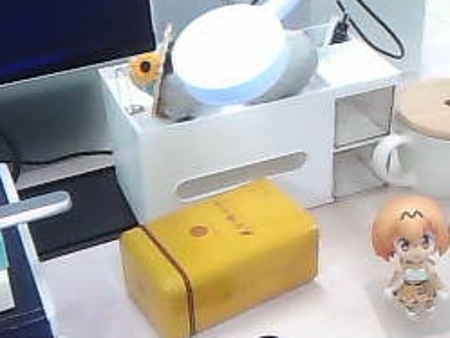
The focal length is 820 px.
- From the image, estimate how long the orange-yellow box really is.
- 153mm
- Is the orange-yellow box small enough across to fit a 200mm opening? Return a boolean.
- true
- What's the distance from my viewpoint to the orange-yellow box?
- 603mm
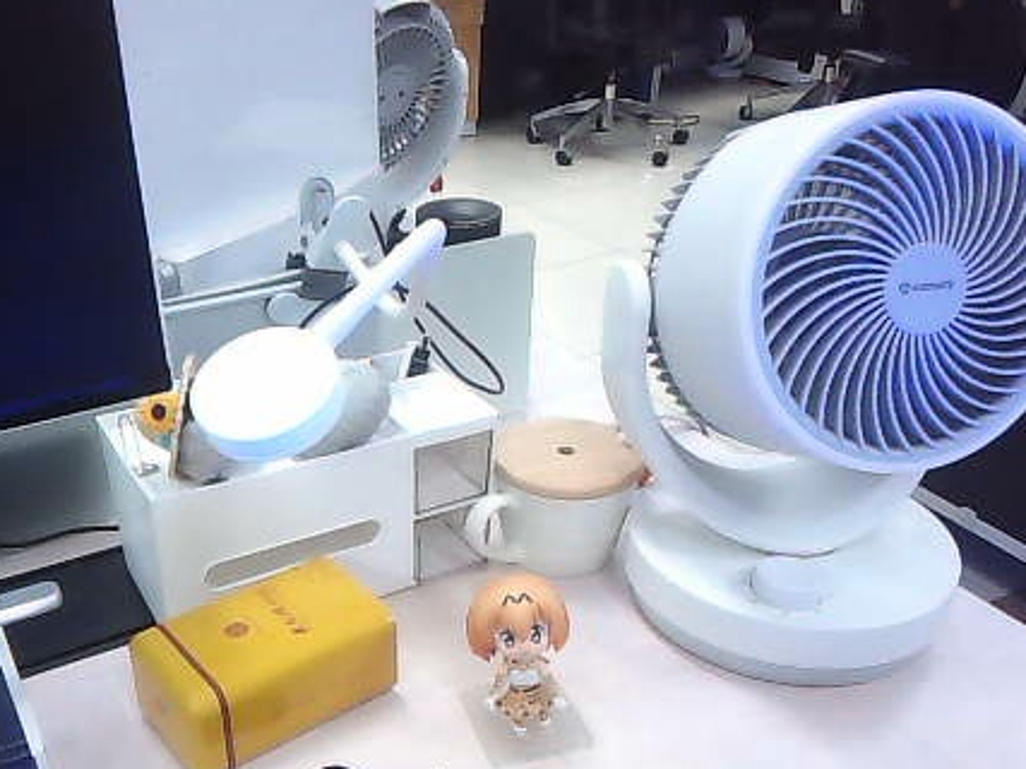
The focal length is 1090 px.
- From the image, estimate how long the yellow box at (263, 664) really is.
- 150mm
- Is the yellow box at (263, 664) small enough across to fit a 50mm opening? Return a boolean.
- false
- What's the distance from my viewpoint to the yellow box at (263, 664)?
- 599mm
